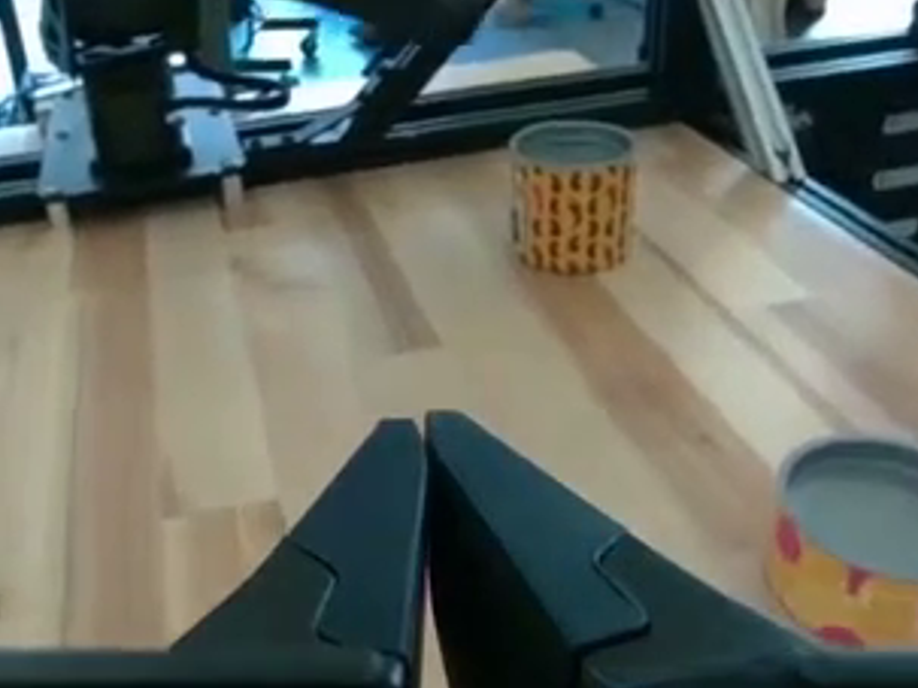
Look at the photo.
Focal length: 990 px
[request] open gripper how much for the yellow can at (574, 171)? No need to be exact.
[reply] 0.06 meters
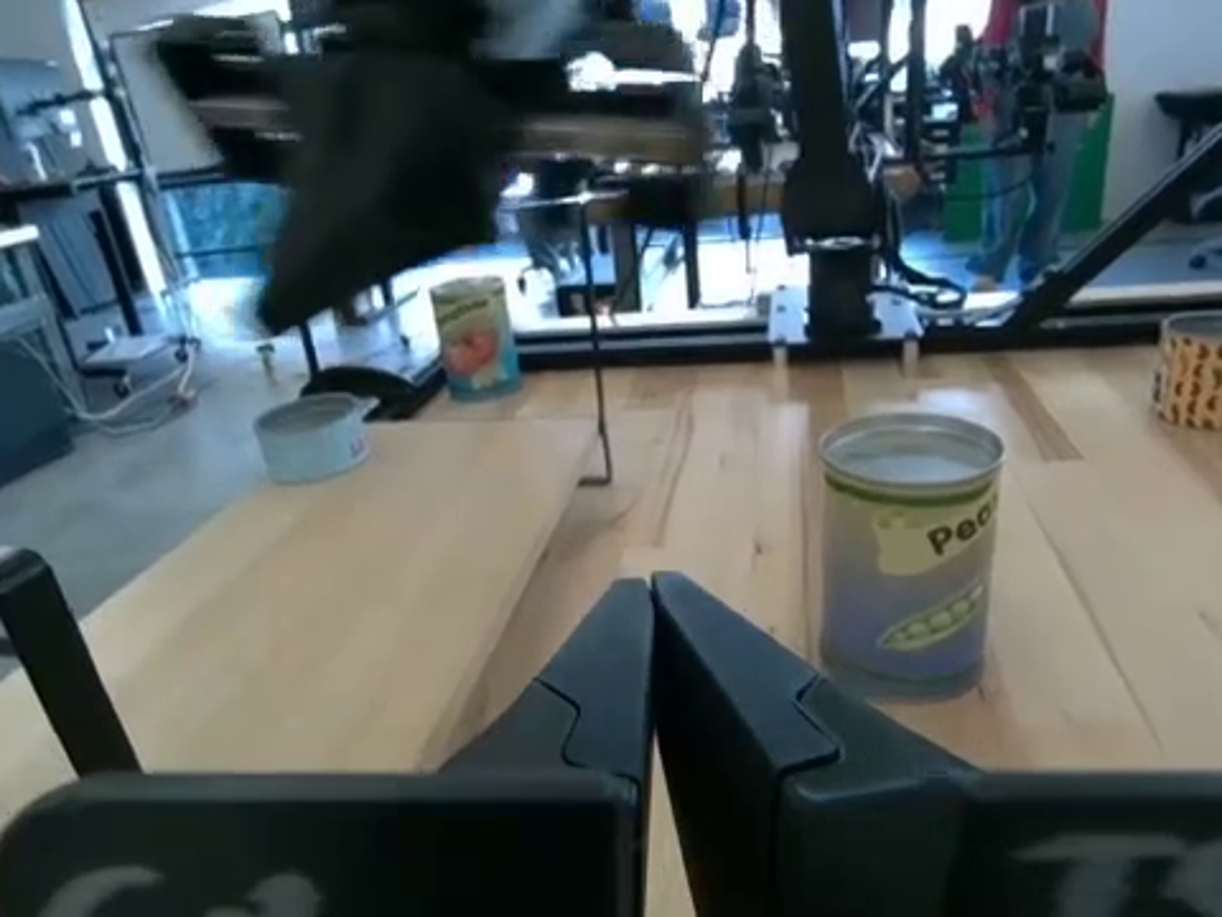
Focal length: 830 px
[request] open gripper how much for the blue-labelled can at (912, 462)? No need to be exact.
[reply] 0.06 meters
